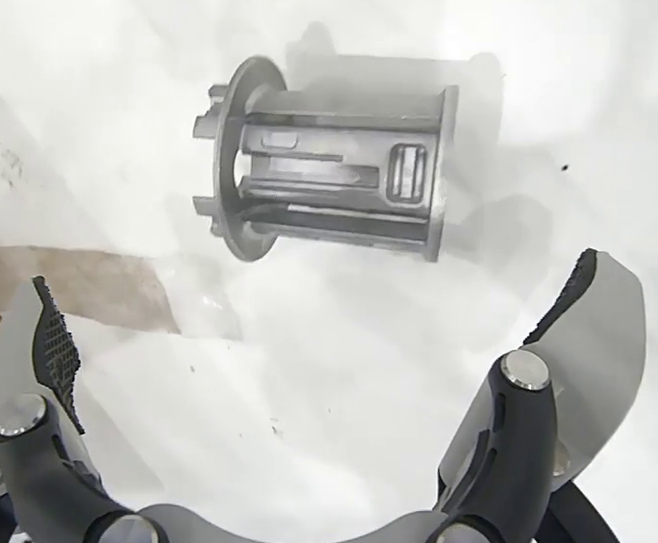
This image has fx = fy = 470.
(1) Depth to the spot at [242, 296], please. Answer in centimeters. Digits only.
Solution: 20.6
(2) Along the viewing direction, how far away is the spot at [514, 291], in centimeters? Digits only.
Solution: 15.6
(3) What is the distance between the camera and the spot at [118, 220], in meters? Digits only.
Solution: 0.214
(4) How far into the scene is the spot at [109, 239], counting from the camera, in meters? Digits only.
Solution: 0.223
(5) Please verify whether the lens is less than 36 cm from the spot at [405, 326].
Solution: yep
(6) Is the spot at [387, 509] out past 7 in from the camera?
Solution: yep
